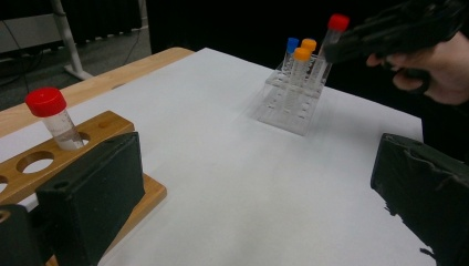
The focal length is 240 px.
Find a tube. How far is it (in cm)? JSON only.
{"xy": [52, 116], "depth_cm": 16.5}
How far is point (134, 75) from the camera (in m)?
0.508
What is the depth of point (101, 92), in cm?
44.7
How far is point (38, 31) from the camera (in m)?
1.378
